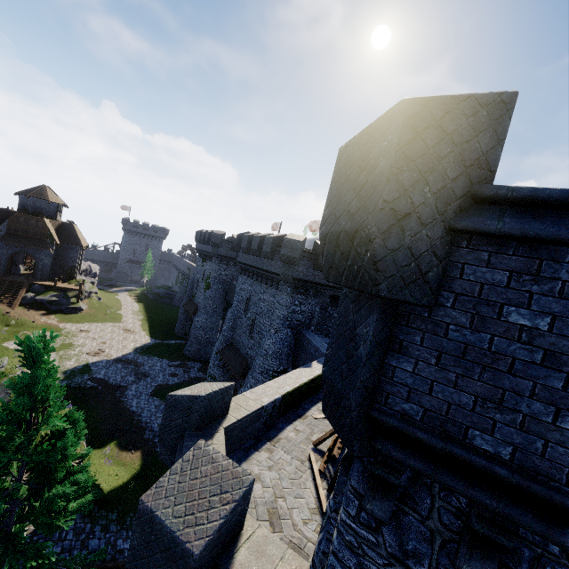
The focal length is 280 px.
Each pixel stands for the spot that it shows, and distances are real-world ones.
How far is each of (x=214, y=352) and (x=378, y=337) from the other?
28295 mm

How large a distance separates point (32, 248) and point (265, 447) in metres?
49.5

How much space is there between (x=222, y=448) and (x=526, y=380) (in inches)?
256

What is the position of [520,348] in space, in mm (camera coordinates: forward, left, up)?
(2541, -2108, -576)

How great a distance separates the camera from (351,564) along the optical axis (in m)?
3.63

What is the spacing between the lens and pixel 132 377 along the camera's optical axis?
96.9ft

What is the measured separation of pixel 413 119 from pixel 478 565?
14.4ft

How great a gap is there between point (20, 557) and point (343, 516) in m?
10.5

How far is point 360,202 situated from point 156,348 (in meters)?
41.0

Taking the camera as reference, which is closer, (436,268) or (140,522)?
(436,268)

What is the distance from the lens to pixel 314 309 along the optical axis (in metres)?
23.0

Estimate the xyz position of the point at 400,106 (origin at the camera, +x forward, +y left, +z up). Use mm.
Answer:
(2553, -1041, 1599)

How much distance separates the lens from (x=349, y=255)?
311 centimetres

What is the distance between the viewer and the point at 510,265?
8.55 feet

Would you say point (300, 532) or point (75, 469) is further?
point (75, 469)

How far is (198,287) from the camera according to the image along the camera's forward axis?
42938 millimetres

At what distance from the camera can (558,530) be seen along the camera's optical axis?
7.95 ft

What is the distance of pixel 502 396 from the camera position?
2.58 metres

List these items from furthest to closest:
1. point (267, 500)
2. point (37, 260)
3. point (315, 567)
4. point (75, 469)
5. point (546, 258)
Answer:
point (37, 260) > point (75, 469) > point (267, 500) > point (315, 567) > point (546, 258)

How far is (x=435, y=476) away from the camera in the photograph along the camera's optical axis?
2.87 m

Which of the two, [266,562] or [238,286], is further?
[238,286]

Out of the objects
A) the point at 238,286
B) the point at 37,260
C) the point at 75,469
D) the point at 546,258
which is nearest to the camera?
the point at 546,258

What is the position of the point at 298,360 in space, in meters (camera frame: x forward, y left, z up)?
(21.27, -1.03, -5.68)
